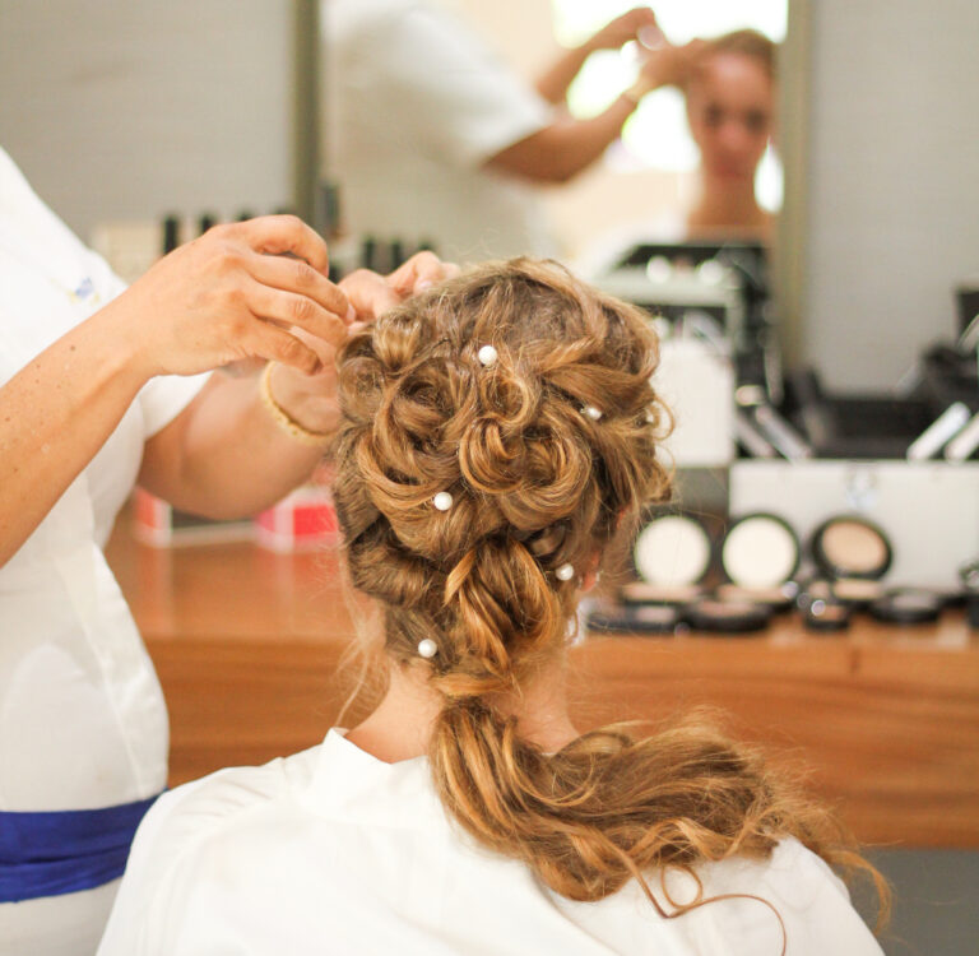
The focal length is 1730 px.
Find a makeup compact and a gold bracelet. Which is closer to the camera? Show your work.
Makeup compact: pixel (760, 561), depth ≈ 151.5 cm
Gold bracelet: pixel (286, 416), depth ≈ 112.9 cm
Depths: 112.9 < 151.5
Answer: gold bracelet
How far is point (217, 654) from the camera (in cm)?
136.0
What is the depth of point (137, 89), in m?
1.905
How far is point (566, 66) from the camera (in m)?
1.805
